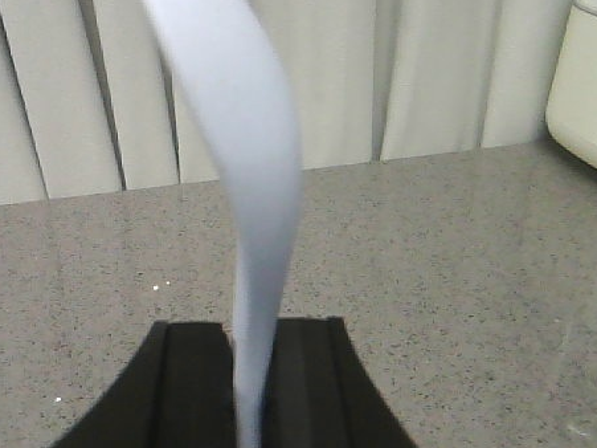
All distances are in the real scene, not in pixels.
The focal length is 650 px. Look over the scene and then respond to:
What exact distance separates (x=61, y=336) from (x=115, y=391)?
455mm

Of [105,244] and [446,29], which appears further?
[446,29]

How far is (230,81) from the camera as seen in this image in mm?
87

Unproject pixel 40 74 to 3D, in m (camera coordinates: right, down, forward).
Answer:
(-0.248, -0.144, 0.611)

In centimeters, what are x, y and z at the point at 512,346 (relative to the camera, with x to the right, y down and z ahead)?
(15.8, 9.0, 50.6)

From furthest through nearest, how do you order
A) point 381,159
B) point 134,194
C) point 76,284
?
point 381,159 > point 134,194 > point 76,284

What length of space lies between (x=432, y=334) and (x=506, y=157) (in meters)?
0.333

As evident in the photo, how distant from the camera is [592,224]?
2.135ft

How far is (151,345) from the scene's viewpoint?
100mm

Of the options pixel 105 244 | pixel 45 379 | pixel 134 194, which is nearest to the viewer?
pixel 45 379

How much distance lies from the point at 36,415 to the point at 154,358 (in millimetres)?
393

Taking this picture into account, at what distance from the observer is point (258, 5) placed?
666 millimetres

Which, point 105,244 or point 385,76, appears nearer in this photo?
point 105,244

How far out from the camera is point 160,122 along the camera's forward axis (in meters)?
0.672

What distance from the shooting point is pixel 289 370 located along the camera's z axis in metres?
0.095

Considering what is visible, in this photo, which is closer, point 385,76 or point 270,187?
point 270,187

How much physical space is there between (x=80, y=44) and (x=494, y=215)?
437 mm

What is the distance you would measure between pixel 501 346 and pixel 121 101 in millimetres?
417

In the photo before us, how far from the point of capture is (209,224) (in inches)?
25.49

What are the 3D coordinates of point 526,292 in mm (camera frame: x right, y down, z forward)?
(187, 56, 562)

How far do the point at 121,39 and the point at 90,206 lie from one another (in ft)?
0.582

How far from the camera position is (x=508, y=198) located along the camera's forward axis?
69.5cm

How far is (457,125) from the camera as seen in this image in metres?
0.775
